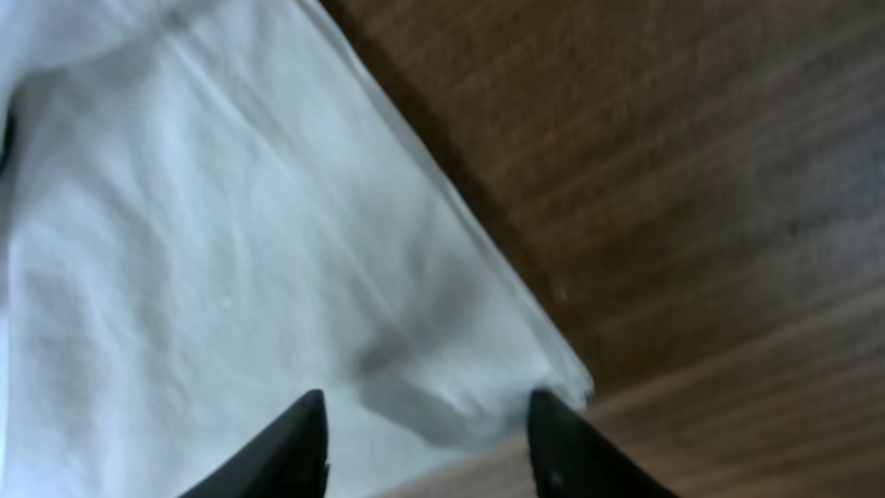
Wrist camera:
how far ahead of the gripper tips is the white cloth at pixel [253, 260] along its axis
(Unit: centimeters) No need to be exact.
2
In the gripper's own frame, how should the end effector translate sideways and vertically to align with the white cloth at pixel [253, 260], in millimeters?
43 left and 25 up
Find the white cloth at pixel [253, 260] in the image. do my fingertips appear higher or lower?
lower
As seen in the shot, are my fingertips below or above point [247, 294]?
below
